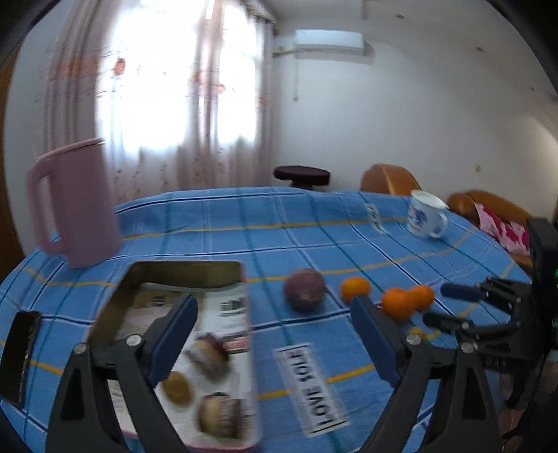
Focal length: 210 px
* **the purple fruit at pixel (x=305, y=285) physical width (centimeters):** 5
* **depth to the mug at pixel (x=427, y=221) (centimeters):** 41
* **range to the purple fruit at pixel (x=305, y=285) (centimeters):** 22
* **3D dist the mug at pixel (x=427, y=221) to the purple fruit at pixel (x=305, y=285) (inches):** 16
